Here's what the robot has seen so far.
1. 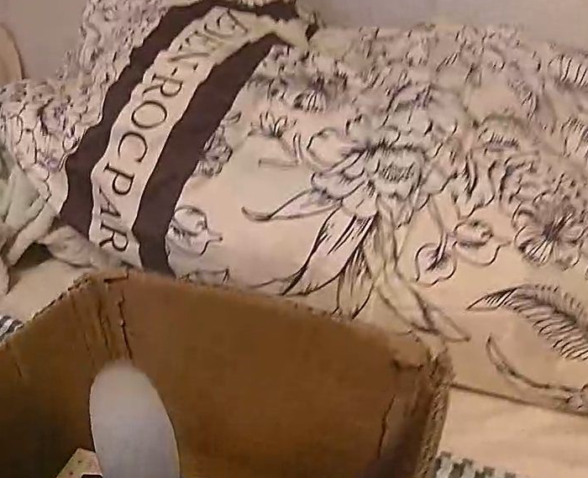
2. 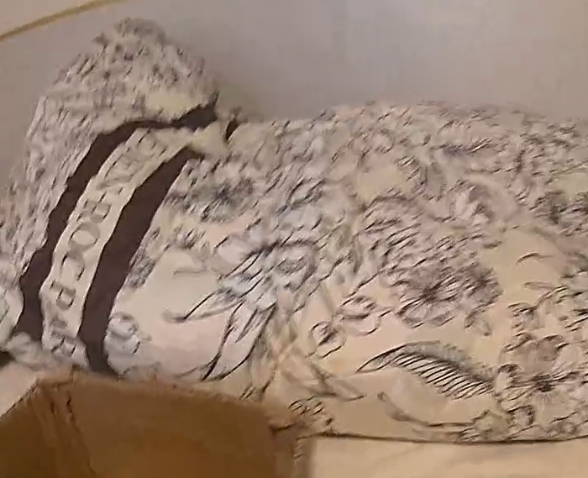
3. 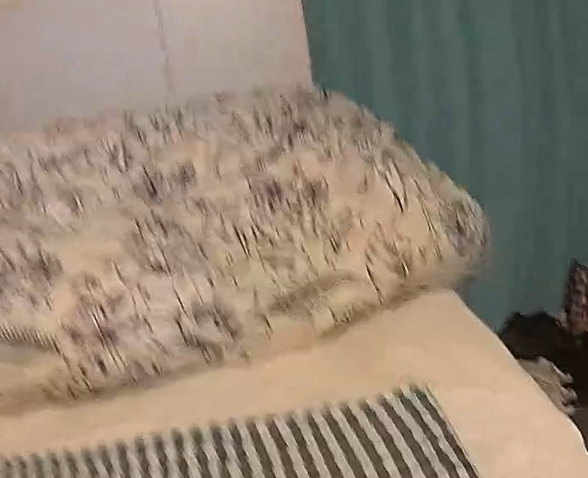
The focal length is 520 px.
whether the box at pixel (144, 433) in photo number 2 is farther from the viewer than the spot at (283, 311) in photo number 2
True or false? false
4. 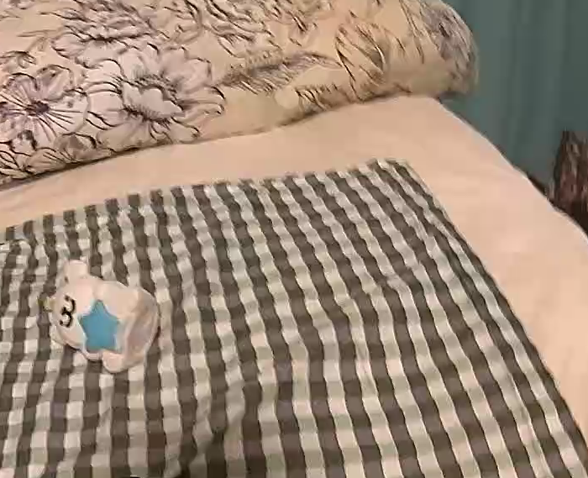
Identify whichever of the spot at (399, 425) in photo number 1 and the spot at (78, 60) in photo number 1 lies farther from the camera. That's the spot at (78, 60) in photo number 1.
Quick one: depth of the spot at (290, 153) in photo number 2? About 747 mm.
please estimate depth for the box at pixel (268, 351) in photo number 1 Looks like 290 mm.
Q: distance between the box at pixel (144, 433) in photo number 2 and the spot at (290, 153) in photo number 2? My estimate is 481 mm.
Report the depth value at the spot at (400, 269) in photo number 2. About 510 mm from the camera.
